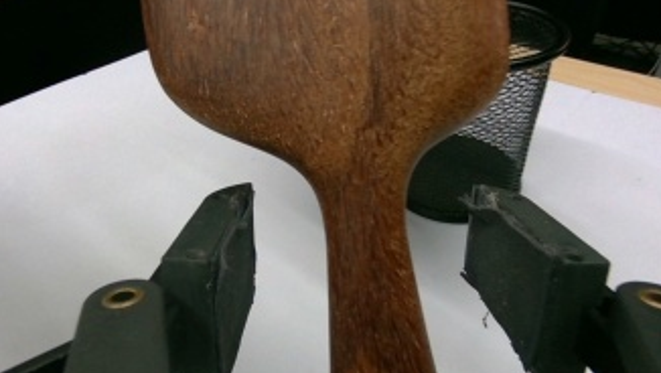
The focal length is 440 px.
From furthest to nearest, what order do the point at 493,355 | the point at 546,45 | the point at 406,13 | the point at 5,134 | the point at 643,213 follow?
the point at 5,134 → the point at 643,213 → the point at 546,45 → the point at 493,355 → the point at 406,13

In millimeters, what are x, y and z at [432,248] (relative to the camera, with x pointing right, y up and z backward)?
(55, -33, -238)

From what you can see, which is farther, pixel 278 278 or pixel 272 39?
pixel 278 278

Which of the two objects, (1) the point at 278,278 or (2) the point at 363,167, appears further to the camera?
(1) the point at 278,278

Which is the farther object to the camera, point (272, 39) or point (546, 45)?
point (546, 45)

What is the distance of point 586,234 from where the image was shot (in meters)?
0.238

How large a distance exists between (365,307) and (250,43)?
0.058 m

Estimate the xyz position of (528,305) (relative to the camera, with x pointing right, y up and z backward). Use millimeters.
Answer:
(33, -20, -73)

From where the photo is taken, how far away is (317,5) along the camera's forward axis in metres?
0.089

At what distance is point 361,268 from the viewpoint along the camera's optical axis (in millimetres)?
86

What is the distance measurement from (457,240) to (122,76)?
36.0cm

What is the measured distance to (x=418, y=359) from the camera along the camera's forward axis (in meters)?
0.084

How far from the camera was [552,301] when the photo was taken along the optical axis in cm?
6.9

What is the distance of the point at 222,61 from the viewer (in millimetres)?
90

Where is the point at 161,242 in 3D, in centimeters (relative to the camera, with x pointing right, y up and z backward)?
(-9.8, -3.2, -25.4)

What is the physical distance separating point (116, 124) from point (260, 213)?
0.576 feet

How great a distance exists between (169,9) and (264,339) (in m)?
0.155

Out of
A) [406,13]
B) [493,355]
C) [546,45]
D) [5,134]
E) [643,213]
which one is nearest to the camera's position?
[406,13]

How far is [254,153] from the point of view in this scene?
31.7cm

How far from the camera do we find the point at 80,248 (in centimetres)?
25.4

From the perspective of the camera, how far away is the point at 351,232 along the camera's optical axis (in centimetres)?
8.8

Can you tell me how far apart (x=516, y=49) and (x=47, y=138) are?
34.7 cm

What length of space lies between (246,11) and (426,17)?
37mm
